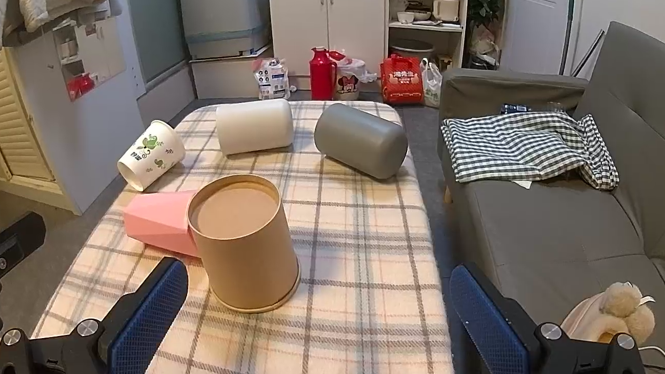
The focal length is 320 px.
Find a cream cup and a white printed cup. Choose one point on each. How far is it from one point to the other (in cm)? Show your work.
Cream cup: at (255, 126), depth: about 41.8 cm
White printed cup: at (150, 154), depth: about 37.3 cm
Offset across the image: about 14.1 cm
Depth offset = 41.8 - 37.3 = 4.5 cm
Straight-line distance = sqrt(offset across the image^2 + depth offset^2) = sqrt(14.1^2 + 4.5^2) = 14.8 cm
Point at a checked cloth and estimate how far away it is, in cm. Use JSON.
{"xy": [526, 146], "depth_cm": 73.2}
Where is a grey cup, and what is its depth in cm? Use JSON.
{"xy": [360, 140], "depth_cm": 37.0}
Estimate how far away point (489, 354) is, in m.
0.07
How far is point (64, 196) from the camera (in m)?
1.05
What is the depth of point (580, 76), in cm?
88.0
